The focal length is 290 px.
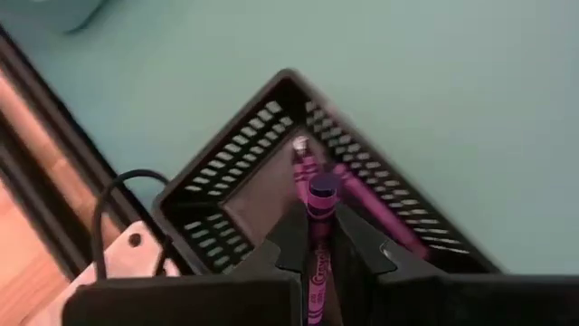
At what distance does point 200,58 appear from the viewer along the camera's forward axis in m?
0.20

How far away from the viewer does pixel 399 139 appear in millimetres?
187

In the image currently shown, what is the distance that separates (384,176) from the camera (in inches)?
6.33

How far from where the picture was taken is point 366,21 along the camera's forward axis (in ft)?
0.63

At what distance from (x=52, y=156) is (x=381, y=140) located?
0.776 feet

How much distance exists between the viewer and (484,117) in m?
0.18

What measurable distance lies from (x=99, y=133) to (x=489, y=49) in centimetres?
26.9

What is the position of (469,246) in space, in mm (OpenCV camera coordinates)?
(88, 40, 143)

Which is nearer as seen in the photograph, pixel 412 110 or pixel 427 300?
pixel 427 300

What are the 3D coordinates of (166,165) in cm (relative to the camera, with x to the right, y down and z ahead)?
(-8.7, -0.1, 20.3)

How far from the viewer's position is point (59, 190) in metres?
0.21

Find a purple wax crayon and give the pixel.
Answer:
(316,244)

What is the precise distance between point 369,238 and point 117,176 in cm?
19.5

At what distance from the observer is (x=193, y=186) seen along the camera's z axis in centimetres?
16.4

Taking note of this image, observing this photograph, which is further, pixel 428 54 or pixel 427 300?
pixel 428 54

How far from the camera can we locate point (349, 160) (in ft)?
0.58

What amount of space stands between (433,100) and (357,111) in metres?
0.05
